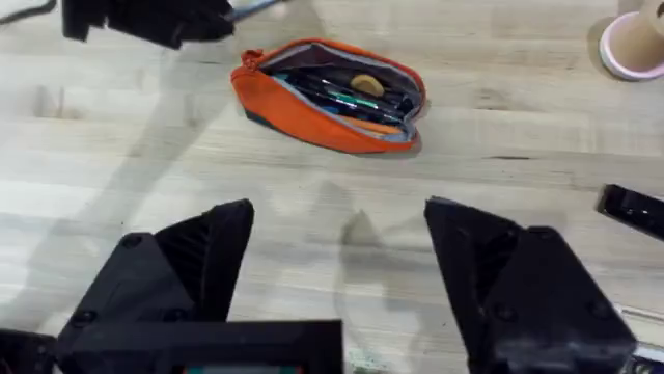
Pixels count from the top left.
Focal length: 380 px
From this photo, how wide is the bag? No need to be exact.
4 inches

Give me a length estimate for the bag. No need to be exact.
8 inches

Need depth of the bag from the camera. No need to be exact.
17 inches

